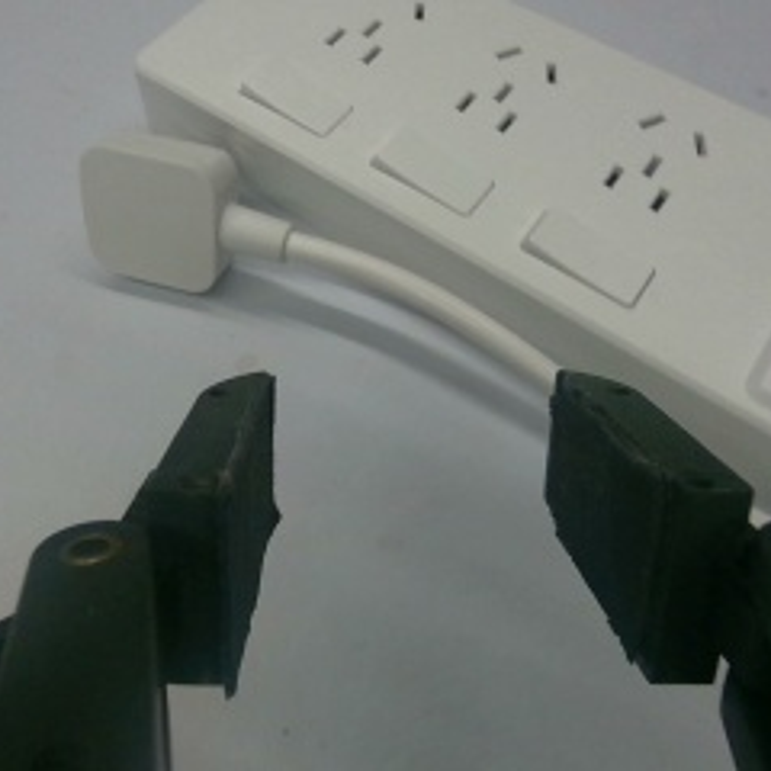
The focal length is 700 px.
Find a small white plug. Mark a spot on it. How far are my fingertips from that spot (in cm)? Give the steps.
Where the fingertips would meet: at (404, 425), depth ≈ 11.2 cm
Small white plug: at (159, 181), depth ≈ 16.5 cm
Ahead = object depth - fingertip depth = 16.5 - 11.2 = 5.3 cm
Right of the fingertips ≈ -5.4 cm
Down from the fingertips ≈ -5.5 cm
Distance = sqrt(ahead^2 + right^2 + down^2) = sqrt(5.3^2 + (-5.4)^2 + (-5.5)^2) = 9.4 cm
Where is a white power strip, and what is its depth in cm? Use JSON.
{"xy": [721, 265], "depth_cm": 16.3}
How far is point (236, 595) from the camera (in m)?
0.076
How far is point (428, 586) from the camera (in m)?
0.156
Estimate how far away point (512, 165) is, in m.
0.177
